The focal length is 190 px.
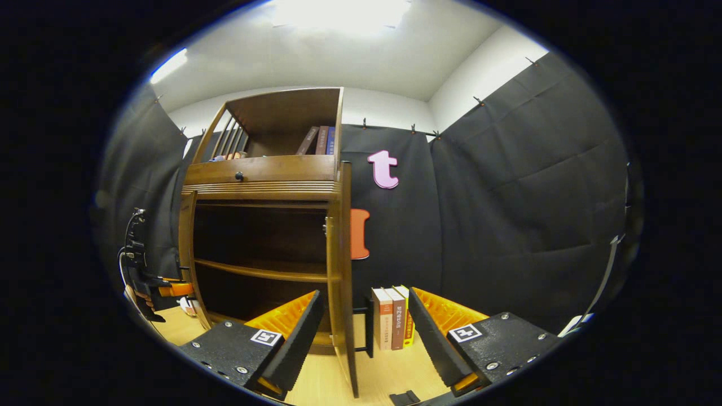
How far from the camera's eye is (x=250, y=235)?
31.52 inches

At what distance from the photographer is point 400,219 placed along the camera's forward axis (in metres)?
1.082

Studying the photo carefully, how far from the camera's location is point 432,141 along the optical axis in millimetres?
1312

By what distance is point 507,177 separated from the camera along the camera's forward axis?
654mm

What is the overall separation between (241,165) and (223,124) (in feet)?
4.383

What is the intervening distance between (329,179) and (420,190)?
813 millimetres

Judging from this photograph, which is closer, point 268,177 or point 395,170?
point 268,177

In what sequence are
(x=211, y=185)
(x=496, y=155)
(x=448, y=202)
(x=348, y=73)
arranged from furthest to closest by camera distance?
(x=348, y=73)
(x=448, y=202)
(x=496, y=155)
(x=211, y=185)

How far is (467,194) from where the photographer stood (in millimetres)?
948

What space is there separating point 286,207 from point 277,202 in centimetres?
3.2

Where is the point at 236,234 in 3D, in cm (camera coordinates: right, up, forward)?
(-66.2, -16.1, 78.0)

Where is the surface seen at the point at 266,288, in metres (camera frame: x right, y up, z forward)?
(-0.493, -0.478, 0.751)

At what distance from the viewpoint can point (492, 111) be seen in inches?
26.88

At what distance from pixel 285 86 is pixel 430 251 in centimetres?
284.7

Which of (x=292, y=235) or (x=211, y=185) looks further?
(x=292, y=235)

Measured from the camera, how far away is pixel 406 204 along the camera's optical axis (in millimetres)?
1107

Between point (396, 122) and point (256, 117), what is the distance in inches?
64.47

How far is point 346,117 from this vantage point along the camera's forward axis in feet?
6.036

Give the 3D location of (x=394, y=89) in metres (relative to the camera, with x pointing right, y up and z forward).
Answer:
(0.456, 1.878, 2.004)

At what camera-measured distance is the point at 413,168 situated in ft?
3.871

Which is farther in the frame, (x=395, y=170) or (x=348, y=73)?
(x=348, y=73)

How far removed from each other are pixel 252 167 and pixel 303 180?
17.5cm

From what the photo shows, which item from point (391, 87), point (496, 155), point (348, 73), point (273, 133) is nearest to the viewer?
point (496, 155)
